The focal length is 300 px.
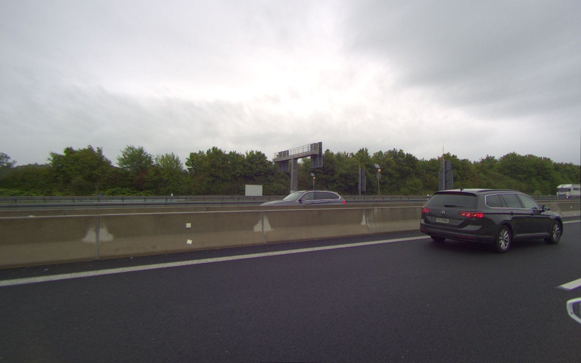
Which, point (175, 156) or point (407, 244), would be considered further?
point (175, 156)

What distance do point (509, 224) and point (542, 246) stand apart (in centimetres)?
148

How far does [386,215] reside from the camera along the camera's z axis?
9.78m

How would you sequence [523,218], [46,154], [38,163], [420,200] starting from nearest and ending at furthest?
[420,200], [523,218], [46,154], [38,163]

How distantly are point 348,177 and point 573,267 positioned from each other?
2595 inches

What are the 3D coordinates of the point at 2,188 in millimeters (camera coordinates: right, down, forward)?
(-55194, 901, 56652)

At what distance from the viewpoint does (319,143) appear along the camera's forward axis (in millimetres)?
43660

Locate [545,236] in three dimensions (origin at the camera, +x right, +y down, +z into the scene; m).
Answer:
(7.69, 1.55, 9.06)

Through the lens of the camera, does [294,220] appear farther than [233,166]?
No

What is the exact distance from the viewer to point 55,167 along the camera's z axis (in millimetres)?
60156

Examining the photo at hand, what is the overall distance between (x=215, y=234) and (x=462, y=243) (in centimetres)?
530

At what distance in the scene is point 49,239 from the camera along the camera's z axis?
17.7ft

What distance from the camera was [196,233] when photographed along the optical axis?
22.1ft

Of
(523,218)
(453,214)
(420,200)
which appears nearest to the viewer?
(453,214)

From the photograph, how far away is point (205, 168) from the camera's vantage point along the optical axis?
70.6m

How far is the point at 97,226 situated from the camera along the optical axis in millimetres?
5835

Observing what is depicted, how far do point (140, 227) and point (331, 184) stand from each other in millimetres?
65985

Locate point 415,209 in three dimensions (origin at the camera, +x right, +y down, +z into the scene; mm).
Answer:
(2857, 569, 6956)

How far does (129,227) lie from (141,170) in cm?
6405

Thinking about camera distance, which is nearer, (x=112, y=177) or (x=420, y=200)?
(x=420, y=200)

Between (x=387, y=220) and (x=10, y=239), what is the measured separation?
9262mm

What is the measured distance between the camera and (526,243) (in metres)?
7.92

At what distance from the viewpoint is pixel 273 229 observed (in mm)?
7640
